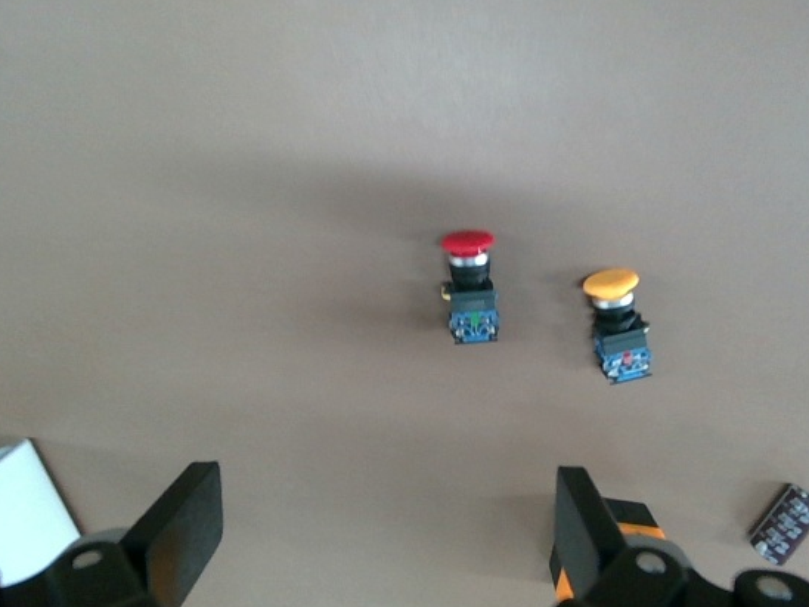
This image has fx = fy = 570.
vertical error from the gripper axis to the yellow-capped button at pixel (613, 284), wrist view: Up by 2.3 centimetres.
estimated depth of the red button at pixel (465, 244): 39.9 centimetres.
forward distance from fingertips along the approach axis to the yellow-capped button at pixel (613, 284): 24.7 centimetres.
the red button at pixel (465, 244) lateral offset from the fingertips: Right by 3.7 centimetres.
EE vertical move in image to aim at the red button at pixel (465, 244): Up.
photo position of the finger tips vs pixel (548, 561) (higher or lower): Higher.
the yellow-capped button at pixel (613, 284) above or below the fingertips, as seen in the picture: Above.
